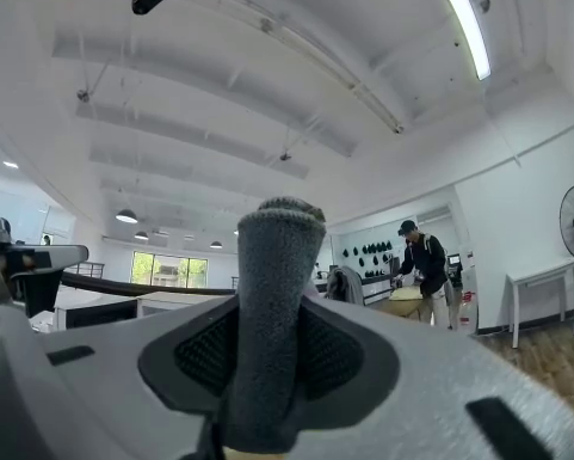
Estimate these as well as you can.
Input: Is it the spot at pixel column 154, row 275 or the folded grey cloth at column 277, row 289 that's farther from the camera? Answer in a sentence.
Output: The spot at pixel column 154, row 275, it's more distant.
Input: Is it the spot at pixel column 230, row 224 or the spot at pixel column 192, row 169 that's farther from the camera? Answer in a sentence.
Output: The spot at pixel column 230, row 224, it's more distant.
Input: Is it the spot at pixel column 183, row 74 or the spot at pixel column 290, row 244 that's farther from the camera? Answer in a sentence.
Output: The spot at pixel column 183, row 74, it's more distant.
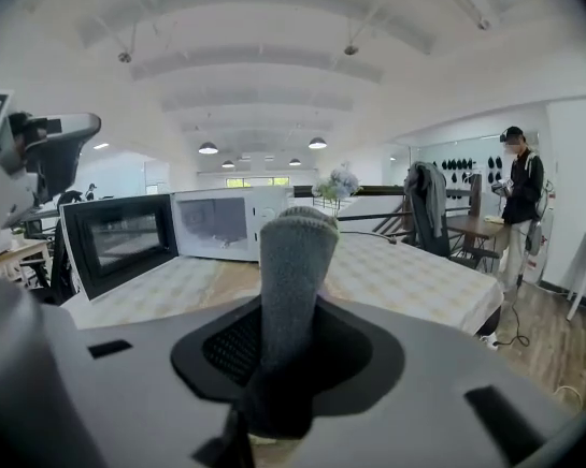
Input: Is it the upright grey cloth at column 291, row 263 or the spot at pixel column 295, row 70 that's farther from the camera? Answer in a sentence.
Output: The spot at pixel column 295, row 70, it's more distant.
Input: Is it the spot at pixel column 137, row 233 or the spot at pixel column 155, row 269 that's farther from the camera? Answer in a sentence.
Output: The spot at pixel column 155, row 269, it's more distant.
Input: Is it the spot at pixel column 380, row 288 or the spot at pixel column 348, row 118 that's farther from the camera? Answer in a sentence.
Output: The spot at pixel column 348, row 118, it's more distant.
